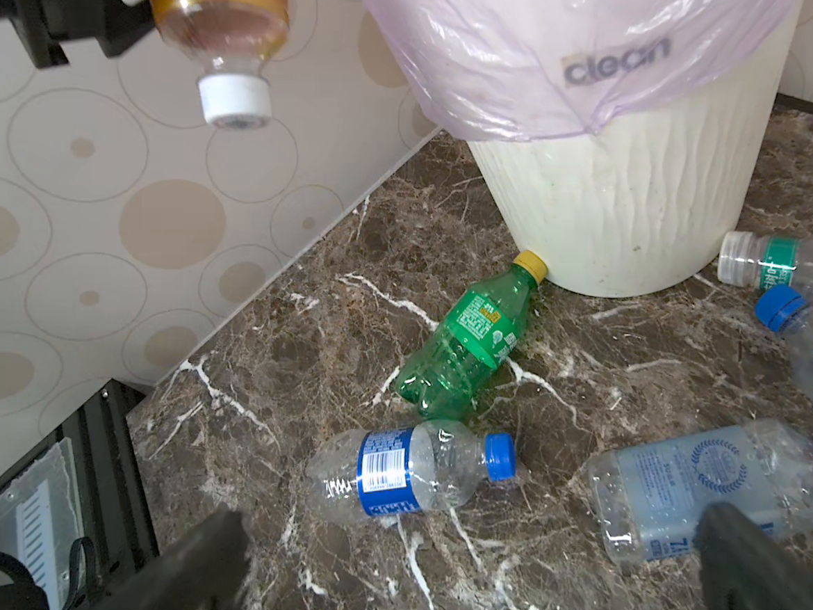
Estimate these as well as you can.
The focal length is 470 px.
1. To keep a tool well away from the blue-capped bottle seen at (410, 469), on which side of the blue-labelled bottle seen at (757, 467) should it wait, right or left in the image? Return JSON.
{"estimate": "right"}
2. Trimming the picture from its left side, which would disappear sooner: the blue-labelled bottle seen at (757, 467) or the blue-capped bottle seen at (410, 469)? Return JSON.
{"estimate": "the blue-capped bottle"}
